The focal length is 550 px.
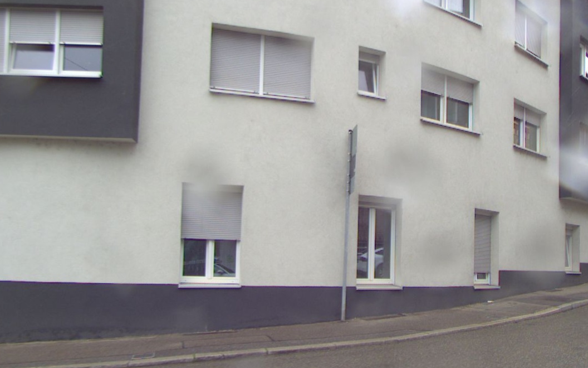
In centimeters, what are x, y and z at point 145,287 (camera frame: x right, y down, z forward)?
(-295, 199, 1087)

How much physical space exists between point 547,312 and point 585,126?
8.88 m

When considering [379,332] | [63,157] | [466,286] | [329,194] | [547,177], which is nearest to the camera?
[379,332]

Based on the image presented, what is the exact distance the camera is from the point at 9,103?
10.9m

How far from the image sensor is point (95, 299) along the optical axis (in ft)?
35.4

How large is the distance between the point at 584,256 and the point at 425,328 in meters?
11.5

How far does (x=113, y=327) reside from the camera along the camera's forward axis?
10738 millimetres

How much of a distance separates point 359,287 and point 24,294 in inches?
271

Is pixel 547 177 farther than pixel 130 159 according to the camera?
Yes

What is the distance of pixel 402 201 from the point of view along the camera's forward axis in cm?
1282

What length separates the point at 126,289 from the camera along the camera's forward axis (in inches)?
427

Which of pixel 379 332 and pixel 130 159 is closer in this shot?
pixel 379 332

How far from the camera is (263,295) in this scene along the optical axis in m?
11.3

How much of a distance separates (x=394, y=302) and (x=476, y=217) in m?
4.03

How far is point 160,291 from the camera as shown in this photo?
10.9 m

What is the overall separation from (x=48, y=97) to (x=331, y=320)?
713 centimetres

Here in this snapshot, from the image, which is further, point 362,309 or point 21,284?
point 362,309

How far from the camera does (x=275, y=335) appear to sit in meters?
11.0

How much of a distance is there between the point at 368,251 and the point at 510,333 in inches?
150

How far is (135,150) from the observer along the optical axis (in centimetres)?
1122

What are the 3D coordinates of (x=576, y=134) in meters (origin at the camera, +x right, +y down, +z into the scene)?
(9.63, -1.60, 18.53)

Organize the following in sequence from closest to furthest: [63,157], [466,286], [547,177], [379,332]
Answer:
[379,332], [63,157], [466,286], [547,177]

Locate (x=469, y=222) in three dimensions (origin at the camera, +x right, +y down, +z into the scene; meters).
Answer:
(4.58, 0.96, 14.11)
